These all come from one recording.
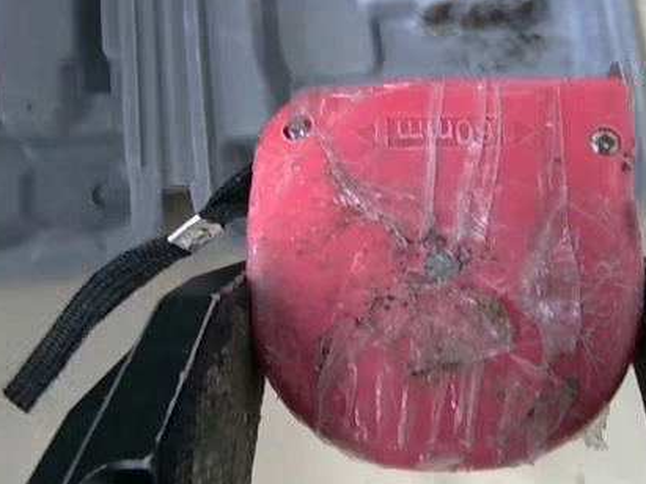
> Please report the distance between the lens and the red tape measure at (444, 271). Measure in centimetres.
8.0cm
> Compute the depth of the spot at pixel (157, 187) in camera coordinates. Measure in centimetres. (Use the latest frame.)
15.9cm
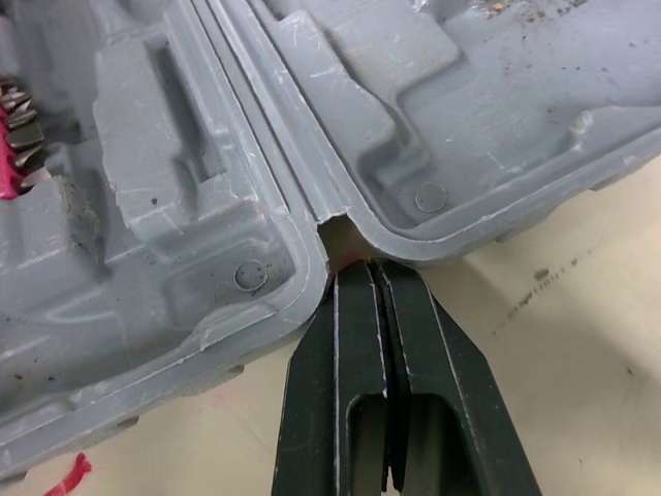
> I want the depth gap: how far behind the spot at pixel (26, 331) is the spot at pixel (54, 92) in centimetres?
2.8cm
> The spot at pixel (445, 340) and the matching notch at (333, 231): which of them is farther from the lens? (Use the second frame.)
the matching notch at (333, 231)
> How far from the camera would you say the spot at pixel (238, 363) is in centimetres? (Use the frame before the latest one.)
8.3cm
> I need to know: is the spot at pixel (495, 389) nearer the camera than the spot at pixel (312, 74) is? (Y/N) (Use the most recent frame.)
Y
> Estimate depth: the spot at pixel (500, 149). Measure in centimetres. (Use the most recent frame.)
10.2cm
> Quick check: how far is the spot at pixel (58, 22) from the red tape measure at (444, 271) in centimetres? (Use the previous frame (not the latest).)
13.6cm
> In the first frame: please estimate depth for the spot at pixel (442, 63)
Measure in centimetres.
17.1cm
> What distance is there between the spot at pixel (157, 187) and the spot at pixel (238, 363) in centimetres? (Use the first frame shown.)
8.7cm
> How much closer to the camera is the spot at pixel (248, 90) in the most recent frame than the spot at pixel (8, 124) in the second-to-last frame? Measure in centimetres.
6.3cm
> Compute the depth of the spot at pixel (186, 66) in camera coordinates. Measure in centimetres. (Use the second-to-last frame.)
16.2cm
